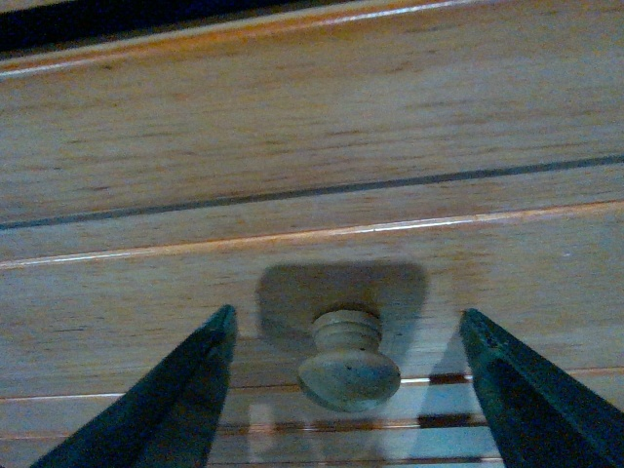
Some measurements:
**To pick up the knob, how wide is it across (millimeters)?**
21 millimeters

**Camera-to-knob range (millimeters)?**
91 millimeters

